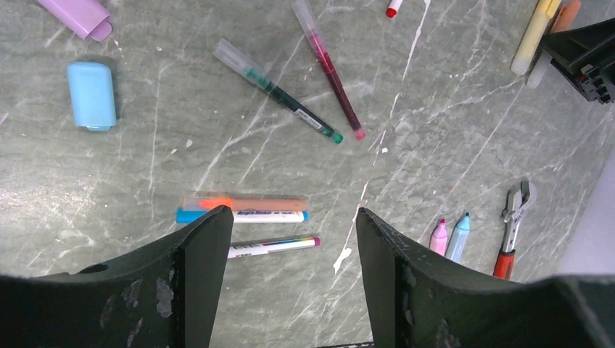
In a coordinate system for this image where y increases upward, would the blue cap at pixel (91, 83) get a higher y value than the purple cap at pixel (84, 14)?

No.

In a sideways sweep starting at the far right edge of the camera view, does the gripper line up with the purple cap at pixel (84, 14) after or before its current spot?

After.

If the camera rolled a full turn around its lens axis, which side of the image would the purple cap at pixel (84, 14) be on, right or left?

Left.

